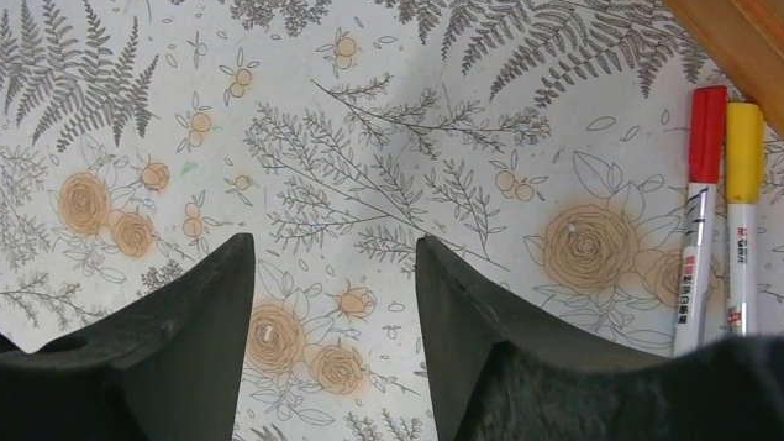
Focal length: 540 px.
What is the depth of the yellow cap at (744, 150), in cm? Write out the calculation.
Physical size ≈ 4.1 cm
Endpoints: (744, 203), (745, 104)
Size in pixels = √((745 − 744)² + (203 − 104)²) = 99 px
Depth = focal length × physical size / size in pixels = 540 × 4.1 / 99 = 22.4 cm
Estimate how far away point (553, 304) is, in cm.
25.4
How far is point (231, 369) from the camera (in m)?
0.116
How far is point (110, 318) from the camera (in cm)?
8.8
